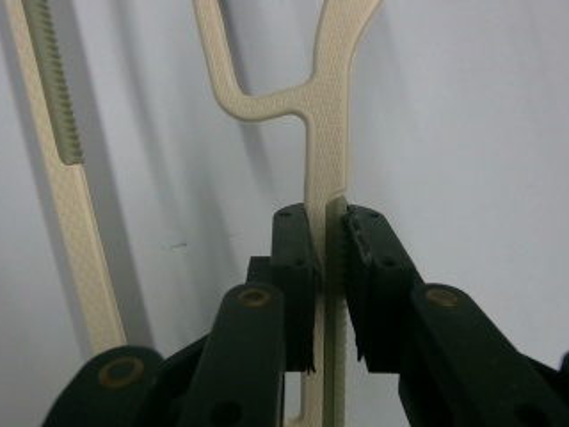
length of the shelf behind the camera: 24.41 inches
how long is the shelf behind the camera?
24.41 inches
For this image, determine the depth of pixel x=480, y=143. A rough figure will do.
187 millimetres.
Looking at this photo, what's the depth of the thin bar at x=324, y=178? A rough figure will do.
86 millimetres.
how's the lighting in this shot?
it's fairly dim and soft, with faint shadows on the pale surface.
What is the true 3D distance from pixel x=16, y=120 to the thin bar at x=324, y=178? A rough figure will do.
approx 109 millimetres
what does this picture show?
a black robot gripper has its two fingers on either side of a beige plastic piece with a greenish ridged strip, with another similar piece off to the left on a pale surface.
